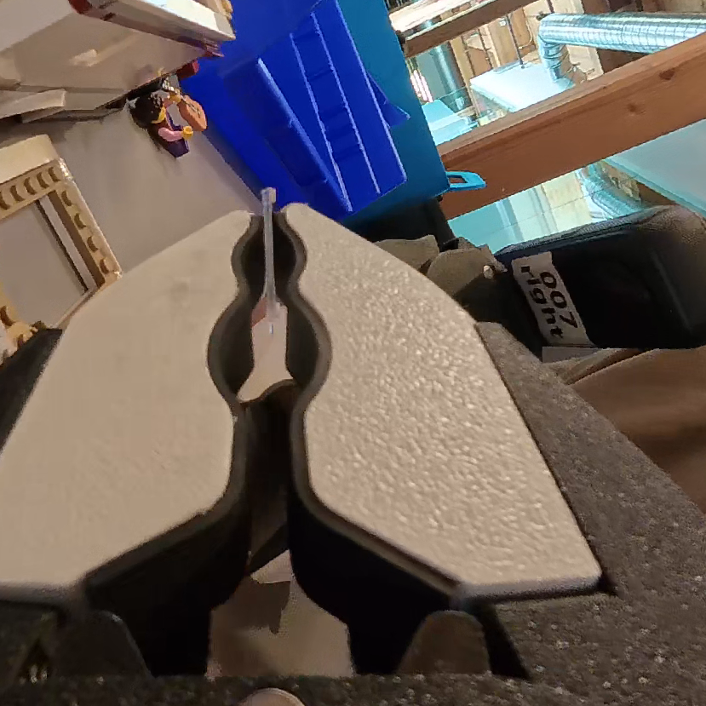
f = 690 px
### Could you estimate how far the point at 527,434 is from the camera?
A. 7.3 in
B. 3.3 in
B

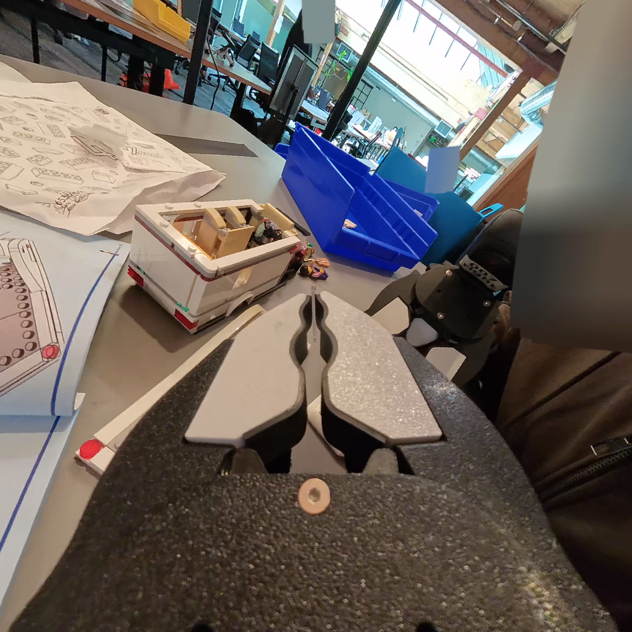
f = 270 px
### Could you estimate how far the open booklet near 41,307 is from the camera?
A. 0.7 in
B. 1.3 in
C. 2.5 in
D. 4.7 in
D

